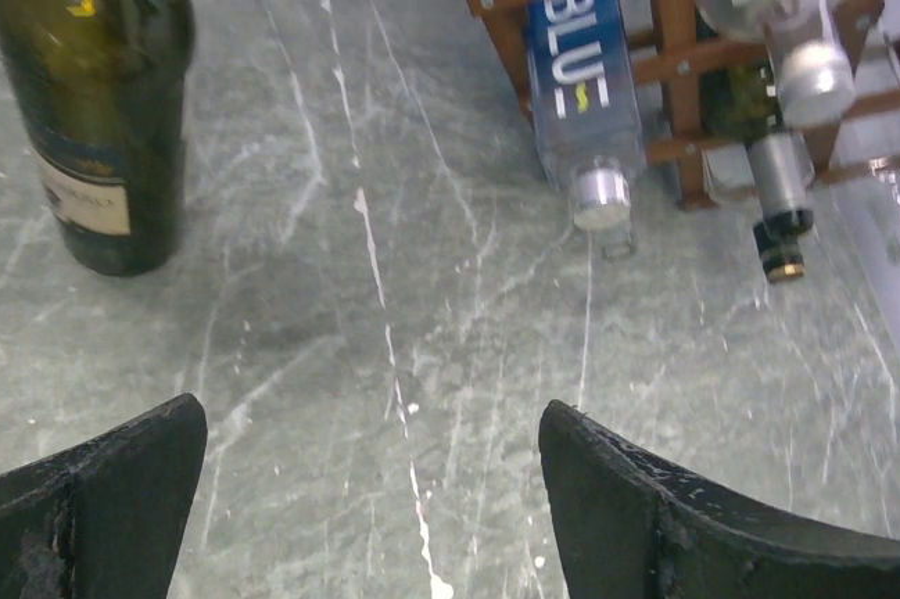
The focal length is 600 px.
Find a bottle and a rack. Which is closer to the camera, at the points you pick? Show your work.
Bottle: pixel (585, 117), depth ≈ 34.9 cm
Rack: pixel (684, 58), depth ≈ 40.6 cm
Compare the depths: 34.9 < 40.6
Closer to the camera: bottle
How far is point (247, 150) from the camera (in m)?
0.446
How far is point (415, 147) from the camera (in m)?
0.503
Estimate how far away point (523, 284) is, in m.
0.499
